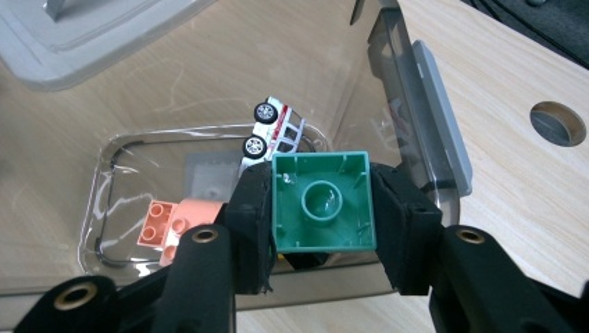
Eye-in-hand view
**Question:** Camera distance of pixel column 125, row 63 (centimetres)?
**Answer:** around 29.5 centimetres

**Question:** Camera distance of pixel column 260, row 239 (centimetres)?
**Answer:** around 7.6 centimetres

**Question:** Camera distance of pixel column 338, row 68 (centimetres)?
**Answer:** around 29.8 centimetres

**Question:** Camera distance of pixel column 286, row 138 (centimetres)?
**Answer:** around 21.7 centimetres

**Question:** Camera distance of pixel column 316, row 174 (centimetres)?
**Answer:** around 10.5 centimetres

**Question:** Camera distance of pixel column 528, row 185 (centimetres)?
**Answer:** around 25.4 centimetres

